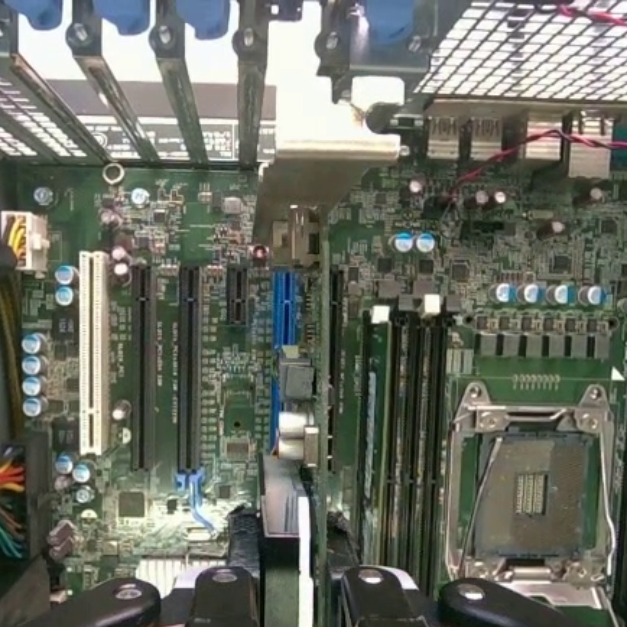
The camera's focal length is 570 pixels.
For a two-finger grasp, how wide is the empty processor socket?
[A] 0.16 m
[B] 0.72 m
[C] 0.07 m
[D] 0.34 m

C

